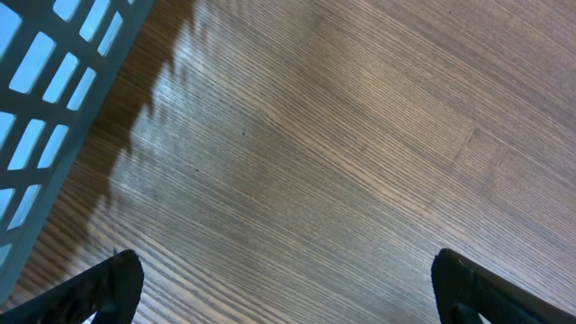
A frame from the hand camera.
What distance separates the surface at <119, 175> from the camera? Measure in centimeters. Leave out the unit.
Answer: 21.8
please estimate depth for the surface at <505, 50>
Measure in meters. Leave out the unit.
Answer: 0.264
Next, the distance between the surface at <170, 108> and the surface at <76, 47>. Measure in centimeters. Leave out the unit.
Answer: 8.3
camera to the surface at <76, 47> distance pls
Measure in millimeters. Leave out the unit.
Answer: 145
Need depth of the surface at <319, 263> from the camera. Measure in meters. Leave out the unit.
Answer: 0.233
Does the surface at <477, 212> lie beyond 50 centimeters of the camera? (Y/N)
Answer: N
